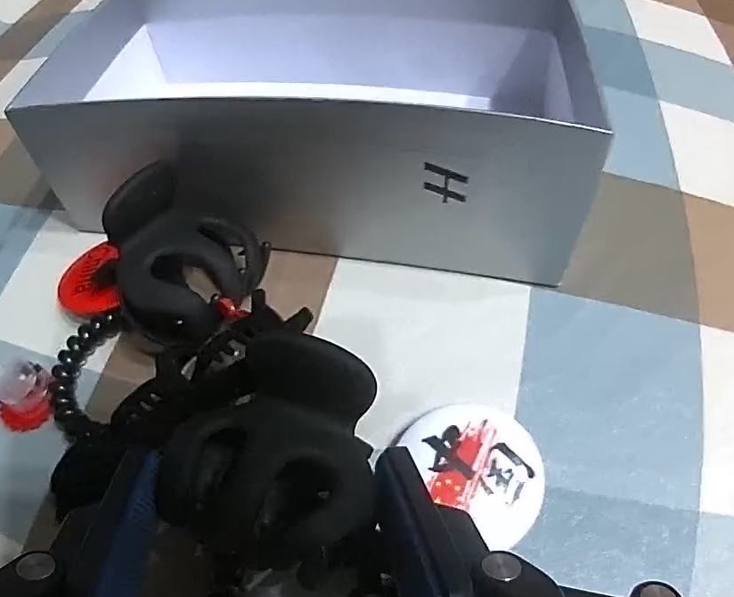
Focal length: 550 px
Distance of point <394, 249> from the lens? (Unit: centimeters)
17.3
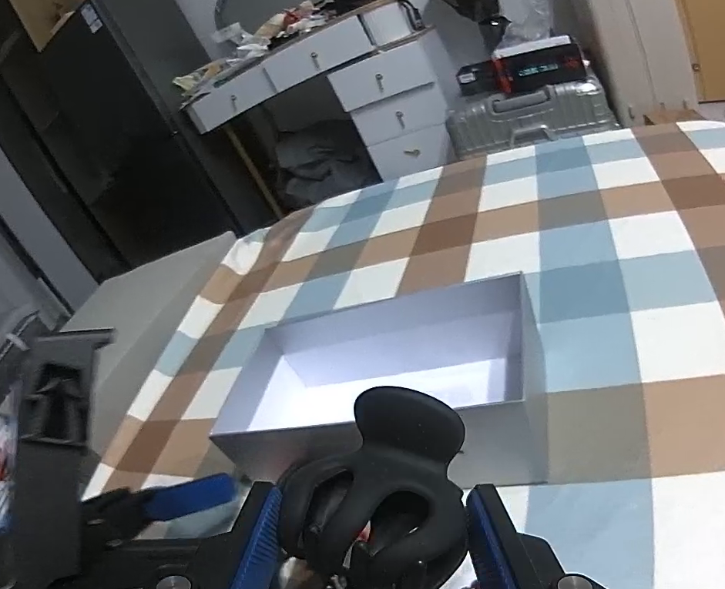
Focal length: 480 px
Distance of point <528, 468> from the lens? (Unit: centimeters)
20.5
